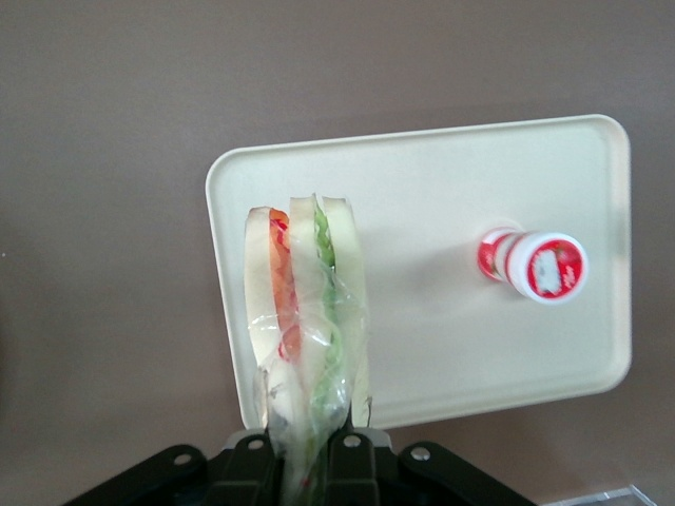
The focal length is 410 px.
(1) does the camera sit more than 0.8 m from point (137, 150)
Reply YES or NO.
Solution: NO
(2) Please determine how far apart point (391, 378) and point (541, 267) are. I need it in meters.
Solution: 0.167
(3) Say which is nearer to the lens: point (35, 378) or point (182, 449).
Solution: point (182, 449)
(4) Determine whether point (541, 267) or point (391, 378) is closer to the camera.
Solution: point (541, 267)
(5) Could you estimate how far point (586, 419) is from the camera? I need it in meters.
Solution: 0.415
(6) If you stretched a string from point (35, 378) straight to point (137, 150), how long would it be? I need it in meters.
Solution: 0.217
(7) How far is point (385, 47) from where the picture was taken? I need it in meters.
Solution: 0.346
